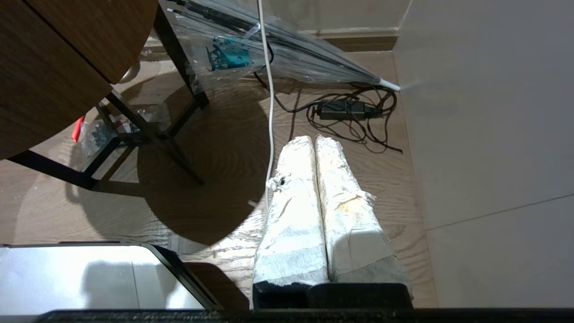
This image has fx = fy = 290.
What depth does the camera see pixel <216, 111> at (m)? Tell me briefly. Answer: It's roughly 0.796 m from the lens.
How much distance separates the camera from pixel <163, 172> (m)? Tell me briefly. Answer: The depth is 0.725 m.
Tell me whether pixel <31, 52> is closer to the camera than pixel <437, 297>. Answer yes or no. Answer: Yes
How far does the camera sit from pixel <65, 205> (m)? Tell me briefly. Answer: About 0.699 m.
